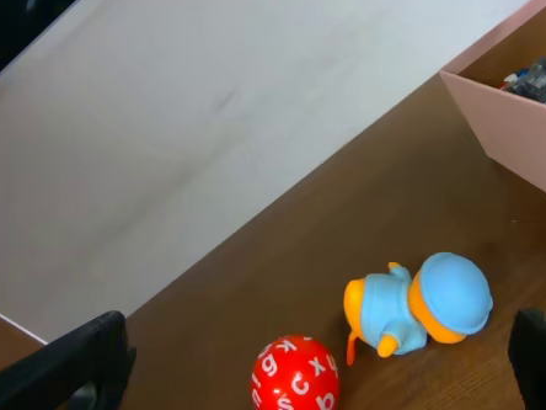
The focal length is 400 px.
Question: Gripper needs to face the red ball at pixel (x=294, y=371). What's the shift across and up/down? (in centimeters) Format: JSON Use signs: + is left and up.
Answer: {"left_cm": 1.9, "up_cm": -15.3}

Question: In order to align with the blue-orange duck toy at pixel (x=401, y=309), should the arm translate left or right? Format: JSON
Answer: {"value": "right"}

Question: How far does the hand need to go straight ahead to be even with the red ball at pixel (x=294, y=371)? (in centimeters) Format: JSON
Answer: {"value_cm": 11.4}

